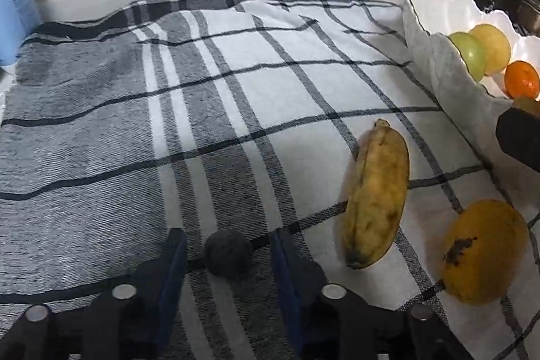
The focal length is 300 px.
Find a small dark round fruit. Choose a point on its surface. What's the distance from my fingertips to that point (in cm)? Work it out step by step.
Where the fingertips would meet: pixel (227, 238), depth ≈ 13.1 cm
Small dark round fruit: pixel (227, 254), depth ≈ 12.1 cm
Ahead = object depth - fingertip depth = 12.1 - 13.1 = -1.0 cm
Right of the fingertips ≈ 0.0 cm
Down from the fingertips ≈ 0.5 cm
Straight-line distance = sqrt(ahead^2 + right^2 + down^2) = sqrt((-1.0)^2 + 0.0^2 + 0.5^2) = 1.1 cm
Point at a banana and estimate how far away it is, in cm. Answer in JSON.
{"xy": [378, 190], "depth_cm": 12.3}
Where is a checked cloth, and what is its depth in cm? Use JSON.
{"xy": [200, 112], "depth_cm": 19.1}
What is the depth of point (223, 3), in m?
0.287
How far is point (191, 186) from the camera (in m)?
0.156
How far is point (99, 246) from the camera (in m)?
0.133
